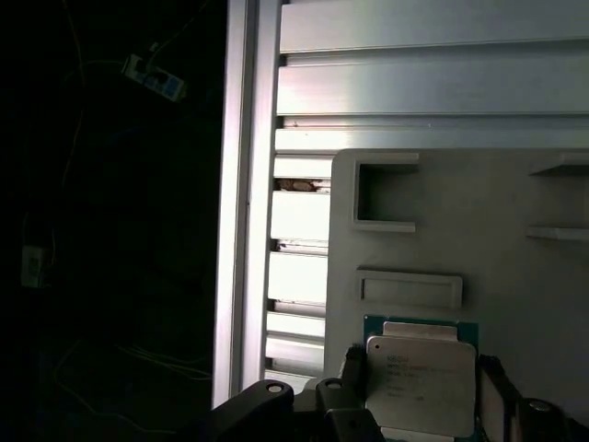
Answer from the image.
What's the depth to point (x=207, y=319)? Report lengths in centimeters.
111.5 cm
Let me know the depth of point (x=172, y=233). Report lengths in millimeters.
1130 mm
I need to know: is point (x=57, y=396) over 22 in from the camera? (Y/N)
Y
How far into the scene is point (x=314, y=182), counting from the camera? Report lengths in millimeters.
233 mm
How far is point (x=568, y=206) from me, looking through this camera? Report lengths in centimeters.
18.9 cm
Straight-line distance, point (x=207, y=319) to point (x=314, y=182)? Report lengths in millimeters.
975 mm
